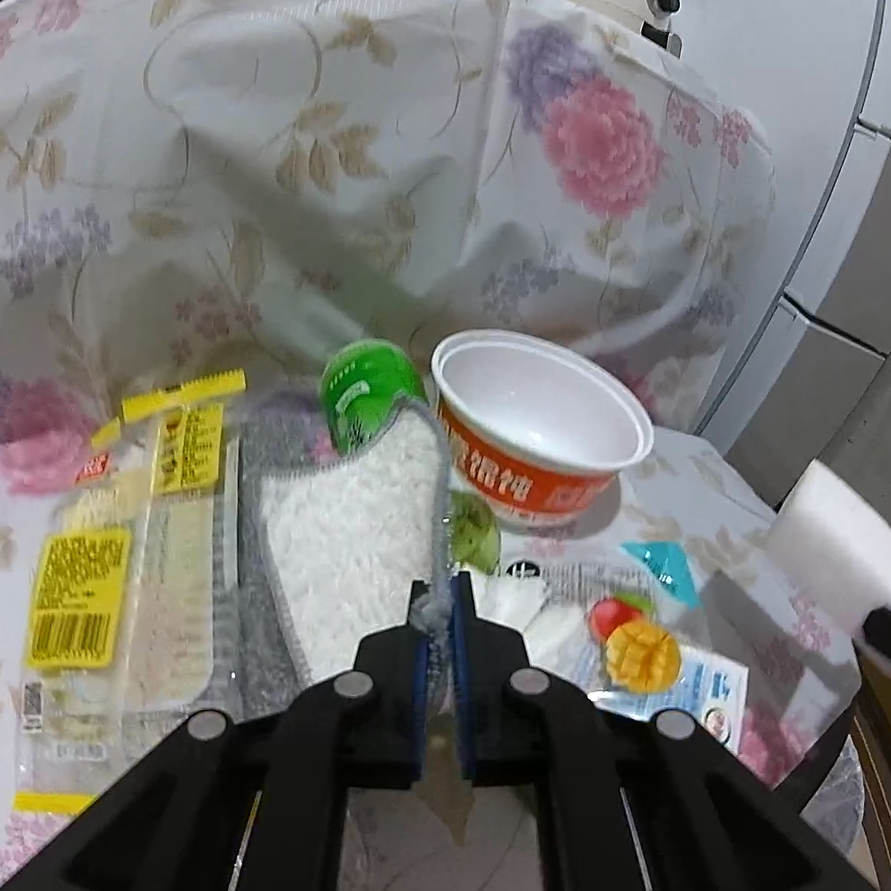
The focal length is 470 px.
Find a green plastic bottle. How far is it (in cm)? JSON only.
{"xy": [362, 382], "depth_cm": 26.6}
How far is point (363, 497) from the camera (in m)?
0.188
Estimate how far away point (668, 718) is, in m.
0.064
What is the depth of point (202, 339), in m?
0.247
